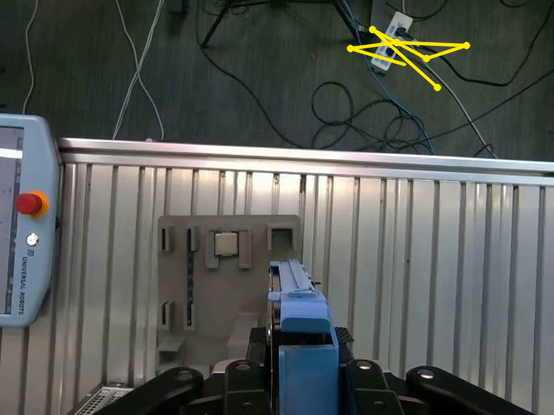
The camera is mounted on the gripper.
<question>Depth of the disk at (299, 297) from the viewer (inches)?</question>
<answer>5.7 inches</answer>
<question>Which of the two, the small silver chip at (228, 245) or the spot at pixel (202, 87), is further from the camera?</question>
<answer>the spot at pixel (202, 87)</answer>
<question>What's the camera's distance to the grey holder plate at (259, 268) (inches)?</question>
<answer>19.6 inches</answer>
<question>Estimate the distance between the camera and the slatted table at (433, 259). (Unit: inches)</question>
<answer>20.1 inches</answer>
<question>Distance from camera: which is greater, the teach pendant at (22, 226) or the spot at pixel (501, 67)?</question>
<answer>the spot at pixel (501, 67)</answer>
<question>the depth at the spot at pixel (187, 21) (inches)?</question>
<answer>53.9 inches</answer>
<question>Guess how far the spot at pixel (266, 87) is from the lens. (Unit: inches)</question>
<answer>53.6 inches</answer>
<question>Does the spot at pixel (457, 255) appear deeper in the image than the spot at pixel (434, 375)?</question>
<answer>yes</answer>
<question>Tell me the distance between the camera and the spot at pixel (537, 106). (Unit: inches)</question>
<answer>53.9 inches</answer>
